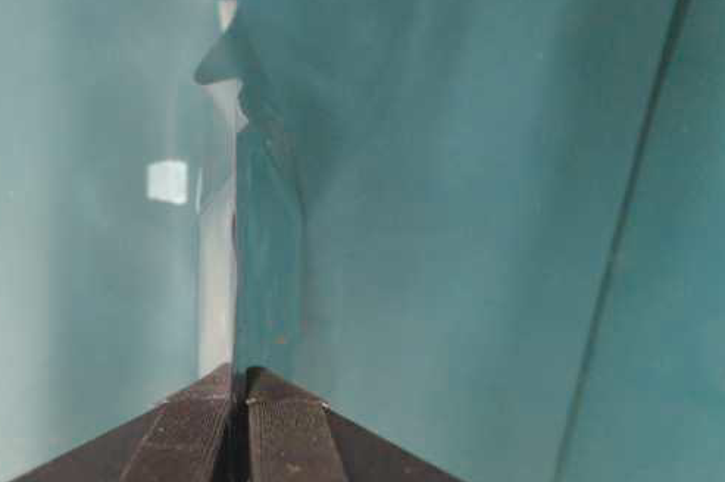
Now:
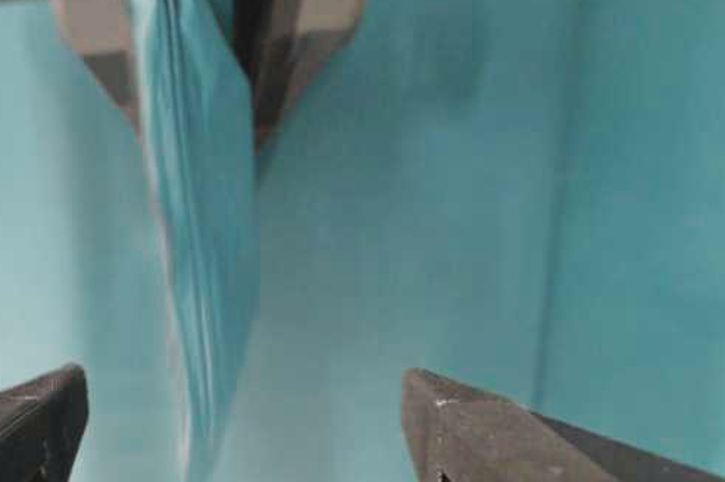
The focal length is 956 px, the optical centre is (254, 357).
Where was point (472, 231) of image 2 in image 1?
[517, 318]
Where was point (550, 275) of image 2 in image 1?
[595, 370]
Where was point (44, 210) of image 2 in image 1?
[18, 261]
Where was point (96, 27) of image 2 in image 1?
moved
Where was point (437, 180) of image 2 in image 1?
[486, 259]
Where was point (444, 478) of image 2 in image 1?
on the gripper
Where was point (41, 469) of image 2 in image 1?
on the gripper
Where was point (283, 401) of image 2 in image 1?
out of view
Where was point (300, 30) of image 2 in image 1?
moved
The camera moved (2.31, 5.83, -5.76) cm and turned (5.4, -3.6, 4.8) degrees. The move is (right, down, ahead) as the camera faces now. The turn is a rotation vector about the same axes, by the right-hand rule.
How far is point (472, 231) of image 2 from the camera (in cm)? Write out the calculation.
In image 1: (517, 318)
Lens distortion: small
Without the rotation = (517, 318) rotated by (-5.4, 3.6, -4.8) degrees = (582, 383)
Disparity in y = 383 − 231 = 152 px
Pixels from centre = 383 − 357 = 26 px
Depth = (focal length × move down − pixels from centre × move ahead) / disparity = (956 × 5.83 − 26 × (-5.76)) / 152 = (5573.48 − (-149.76)) / 152 = 5723.24 / 152 = 37.7 cm
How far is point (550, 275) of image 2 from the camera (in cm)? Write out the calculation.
In image 1: (595, 370)
Lens distortion: small
Without the rotation = (595, 370) rotated by (-5.4, 3.6, -4.8) degrees = (670, 430)
Disparity in y = 430 − 275 = 155 px
Pixels from centre = 430 − 357 = 73 px
Depth = (focal length × move down − pixels from centre × move ahead) / disparity = (956 × 5.83 − 73 × (-5.76)) / 155 = (5573.48 − (-420.48)) / 155 = 5993.96 / 155 = 38.7 cm
